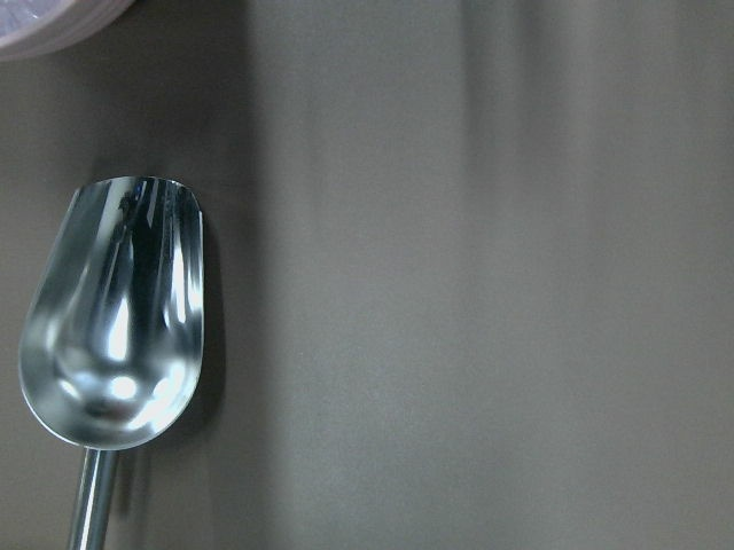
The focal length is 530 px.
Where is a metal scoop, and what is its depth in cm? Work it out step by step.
Pixel: (112, 332)
Endpoints: (111, 179), (111, 495)
Span in pixels = 495 − 179 = 316 px
Real span ≈ 17.4 cm
Distance from the camera = focal length × real span ÷ span in pixels = 530 × 17.4 ÷ 316 = 29.2 cm
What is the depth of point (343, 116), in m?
0.296
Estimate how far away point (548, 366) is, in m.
0.317
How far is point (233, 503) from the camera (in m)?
0.335
